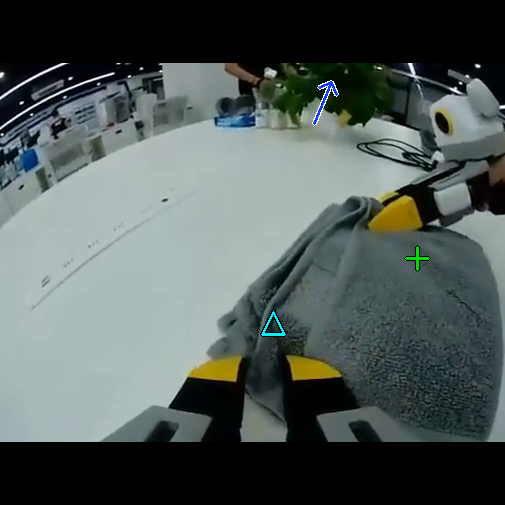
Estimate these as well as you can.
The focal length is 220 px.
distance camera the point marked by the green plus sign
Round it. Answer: 12 centimeters.
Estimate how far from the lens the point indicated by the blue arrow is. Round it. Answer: 41 centimeters.
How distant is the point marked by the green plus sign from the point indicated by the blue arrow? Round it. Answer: 53 centimeters.
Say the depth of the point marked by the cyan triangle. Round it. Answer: 12 centimeters.
